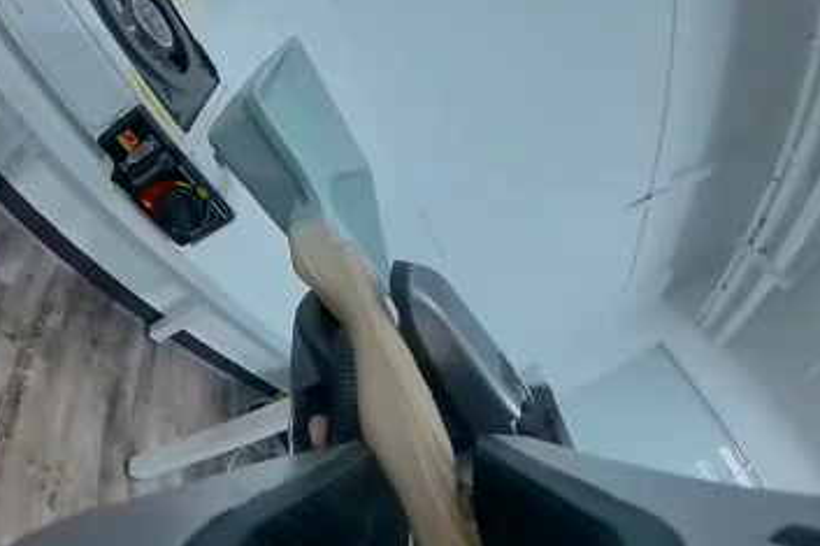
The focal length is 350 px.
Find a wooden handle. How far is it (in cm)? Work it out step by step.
Pixel: (405, 437)
Opposite edges: (370, 448), (443, 423)
Span in pixels = sqrt((443 - 370)^2 + (448 - 423)^2) = 77 px
True span: about 2.4 cm
Distance from the camera = focal length * true span / span in pixels = 350 * 2.4 / 77 = 10.9 cm
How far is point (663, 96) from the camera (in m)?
1.174
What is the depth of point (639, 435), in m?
2.201
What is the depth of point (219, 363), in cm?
137.5
